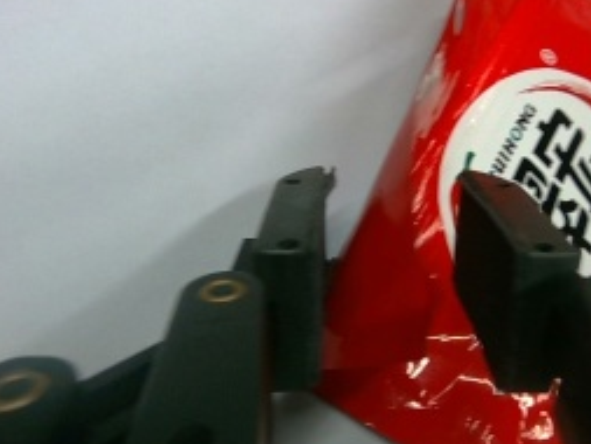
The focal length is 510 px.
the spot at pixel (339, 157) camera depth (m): 0.12
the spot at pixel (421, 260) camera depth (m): 0.10
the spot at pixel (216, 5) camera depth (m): 0.13
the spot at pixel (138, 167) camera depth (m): 0.11
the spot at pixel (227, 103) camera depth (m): 0.12
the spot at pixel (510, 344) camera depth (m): 0.07
